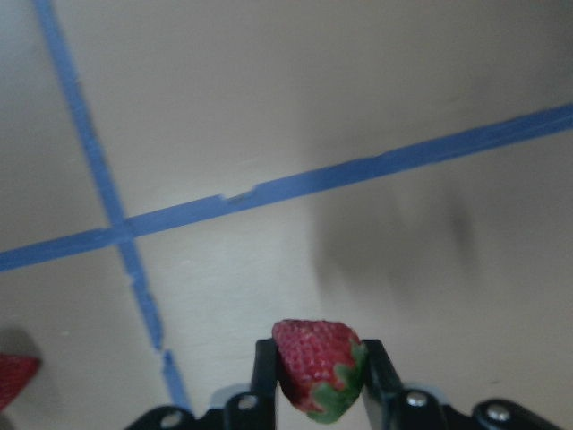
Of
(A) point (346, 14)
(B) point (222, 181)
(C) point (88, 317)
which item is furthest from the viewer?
(C) point (88, 317)

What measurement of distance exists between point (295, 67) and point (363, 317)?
11.6cm

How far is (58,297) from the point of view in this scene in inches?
8.37

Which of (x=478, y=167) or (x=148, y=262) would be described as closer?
(x=478, y=167)

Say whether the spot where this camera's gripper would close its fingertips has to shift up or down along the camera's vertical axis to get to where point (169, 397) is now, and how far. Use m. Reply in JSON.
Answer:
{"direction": "down", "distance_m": 0.036}

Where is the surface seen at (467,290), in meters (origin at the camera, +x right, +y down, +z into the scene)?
(0.079, 0.033, 0.183)

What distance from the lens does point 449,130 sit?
0.172 meters

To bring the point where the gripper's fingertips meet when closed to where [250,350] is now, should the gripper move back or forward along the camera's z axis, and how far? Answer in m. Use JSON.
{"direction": "forward", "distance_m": 0.043}

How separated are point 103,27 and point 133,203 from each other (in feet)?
0.262

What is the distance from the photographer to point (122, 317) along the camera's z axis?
0.210m

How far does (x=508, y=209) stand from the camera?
175 mm

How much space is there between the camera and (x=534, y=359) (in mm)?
185

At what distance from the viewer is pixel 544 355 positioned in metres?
0.184

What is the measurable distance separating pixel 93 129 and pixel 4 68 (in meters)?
0.052

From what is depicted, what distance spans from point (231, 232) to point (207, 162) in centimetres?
3.4

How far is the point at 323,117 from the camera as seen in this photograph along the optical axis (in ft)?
0.585

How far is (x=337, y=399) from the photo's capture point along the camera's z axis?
0.431 ft

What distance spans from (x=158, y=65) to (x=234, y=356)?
141 millimetres

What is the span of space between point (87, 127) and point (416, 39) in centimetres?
15.1

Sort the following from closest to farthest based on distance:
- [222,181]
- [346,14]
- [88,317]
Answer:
[346,14] → [222,181] → [88,317]

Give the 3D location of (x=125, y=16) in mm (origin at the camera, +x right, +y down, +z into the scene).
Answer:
(-71, -88, 182)

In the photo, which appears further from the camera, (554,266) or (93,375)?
(93,375)

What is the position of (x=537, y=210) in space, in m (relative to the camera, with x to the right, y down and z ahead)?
(0.104, -0.003, 0.173)

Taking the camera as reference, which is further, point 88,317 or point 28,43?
point 88,317

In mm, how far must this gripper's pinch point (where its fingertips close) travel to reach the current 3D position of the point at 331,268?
46

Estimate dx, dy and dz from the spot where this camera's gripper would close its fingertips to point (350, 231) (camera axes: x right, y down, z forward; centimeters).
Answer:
(1.6, -5.1, 2.5)

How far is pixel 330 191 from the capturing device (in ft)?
0.603
